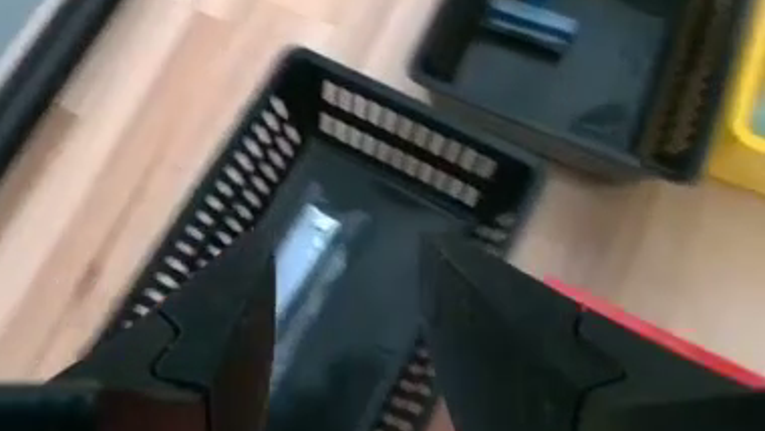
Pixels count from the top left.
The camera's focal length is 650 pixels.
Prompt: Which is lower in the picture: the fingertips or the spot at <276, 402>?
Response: The spot at <276, 402> is lower in the picture.

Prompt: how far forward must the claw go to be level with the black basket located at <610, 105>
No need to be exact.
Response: Roughly 19 cm ahead of the tips.

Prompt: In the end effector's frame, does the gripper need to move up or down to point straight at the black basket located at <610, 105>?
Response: Move the gripper down.

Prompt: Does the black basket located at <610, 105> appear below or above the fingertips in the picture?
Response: In the picture, the black basket located at <610, 105> is above the fingertips.

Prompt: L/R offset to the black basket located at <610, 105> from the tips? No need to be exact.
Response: From here, 14 cm to the right.

